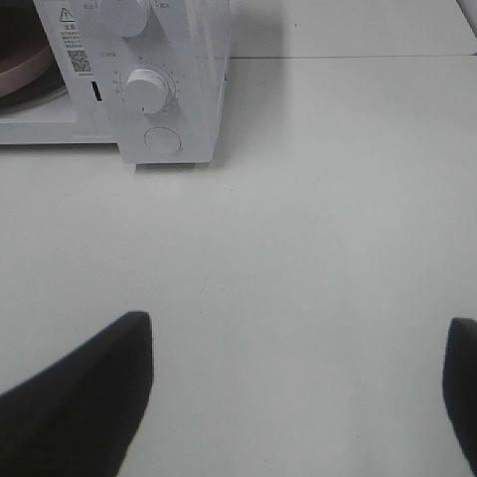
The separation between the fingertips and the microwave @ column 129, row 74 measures 39 centimeters.
